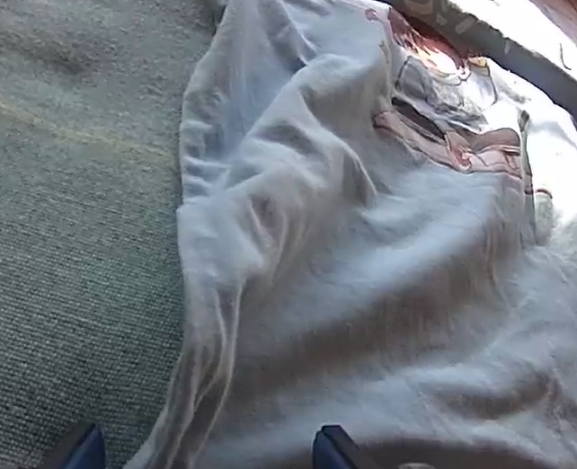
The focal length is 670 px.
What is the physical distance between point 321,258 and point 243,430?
0.08m

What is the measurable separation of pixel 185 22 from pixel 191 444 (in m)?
0.20

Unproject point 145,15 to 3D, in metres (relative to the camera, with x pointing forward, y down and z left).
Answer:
(0.286, -0.099, 0.062)

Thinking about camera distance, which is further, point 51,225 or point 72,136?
point 72,136

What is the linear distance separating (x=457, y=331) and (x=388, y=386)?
0.05 metres

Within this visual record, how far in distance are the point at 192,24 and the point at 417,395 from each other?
19.0 cm

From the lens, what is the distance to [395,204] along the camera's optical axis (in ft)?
0.91

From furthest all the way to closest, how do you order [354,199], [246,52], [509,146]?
1. [509,146]
2. [246,52]
3. [354,199]

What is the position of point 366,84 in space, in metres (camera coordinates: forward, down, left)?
(0.307, -0.070, -0.037)

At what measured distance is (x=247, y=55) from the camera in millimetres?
294

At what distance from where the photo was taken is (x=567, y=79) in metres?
0.45

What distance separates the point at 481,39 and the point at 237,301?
333 mm

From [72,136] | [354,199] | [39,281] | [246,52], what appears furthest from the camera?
[246,52]

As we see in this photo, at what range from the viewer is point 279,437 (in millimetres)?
180

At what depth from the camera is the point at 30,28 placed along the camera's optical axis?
0.24m

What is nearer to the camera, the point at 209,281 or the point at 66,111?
the point at 209,281

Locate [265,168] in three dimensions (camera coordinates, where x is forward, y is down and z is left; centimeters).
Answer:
(22.8, -2.2, 0.8)

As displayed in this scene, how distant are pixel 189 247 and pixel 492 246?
0.15 m

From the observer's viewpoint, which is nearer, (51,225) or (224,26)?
(51,225)

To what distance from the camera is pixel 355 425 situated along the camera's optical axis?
194mm

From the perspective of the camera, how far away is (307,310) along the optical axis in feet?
0.70

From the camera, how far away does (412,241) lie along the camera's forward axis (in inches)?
10.50

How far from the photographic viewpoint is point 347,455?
0.12m
